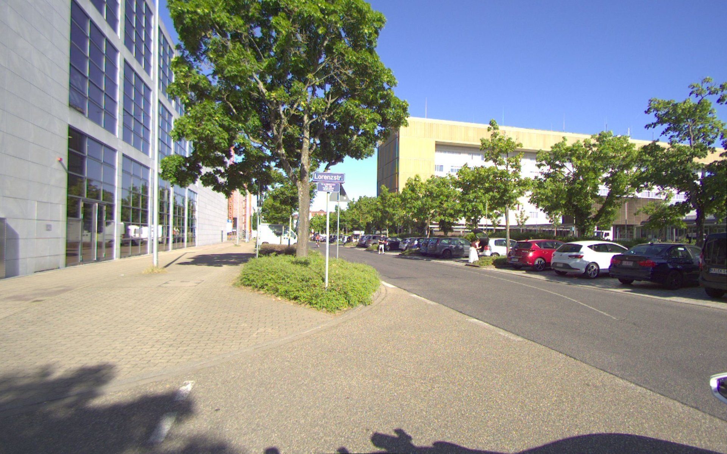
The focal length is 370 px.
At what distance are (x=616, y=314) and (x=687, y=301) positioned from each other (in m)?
3.98

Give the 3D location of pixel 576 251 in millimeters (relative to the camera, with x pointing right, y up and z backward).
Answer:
(8435, -828, -14940)

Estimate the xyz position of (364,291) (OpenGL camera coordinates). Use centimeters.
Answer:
(-4, -137, -863)

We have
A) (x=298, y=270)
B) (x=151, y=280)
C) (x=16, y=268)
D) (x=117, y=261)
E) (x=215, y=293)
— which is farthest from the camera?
(x=117, y=261)

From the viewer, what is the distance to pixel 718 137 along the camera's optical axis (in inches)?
769

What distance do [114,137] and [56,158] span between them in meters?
5.47

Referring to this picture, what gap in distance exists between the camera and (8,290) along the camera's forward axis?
8.04m

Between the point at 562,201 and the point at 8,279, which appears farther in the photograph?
the point at 562,201

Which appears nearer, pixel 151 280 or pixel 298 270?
pixel 298 270

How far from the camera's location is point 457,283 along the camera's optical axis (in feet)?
38.3

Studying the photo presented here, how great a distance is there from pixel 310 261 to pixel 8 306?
21.5 ft

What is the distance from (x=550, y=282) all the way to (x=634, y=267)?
8.60 feet

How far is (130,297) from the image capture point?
7.60 metres

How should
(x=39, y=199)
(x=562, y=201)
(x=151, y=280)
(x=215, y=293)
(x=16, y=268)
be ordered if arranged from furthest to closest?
(x=562, y=201), (x=39, y=199), (x=16, y=268), (x=151, y=280), (x=215, y=293)

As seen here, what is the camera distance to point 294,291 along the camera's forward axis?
8082 millimetres

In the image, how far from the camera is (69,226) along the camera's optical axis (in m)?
14.4

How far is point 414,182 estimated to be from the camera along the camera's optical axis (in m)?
32.2

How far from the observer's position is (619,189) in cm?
2529

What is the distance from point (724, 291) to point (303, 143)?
13.6 m

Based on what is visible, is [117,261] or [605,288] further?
[117,261]

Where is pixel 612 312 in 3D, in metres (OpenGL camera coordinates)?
(5.12, -1.65, -7.78)

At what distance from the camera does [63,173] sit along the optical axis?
13971mm

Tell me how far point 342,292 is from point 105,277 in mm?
6961
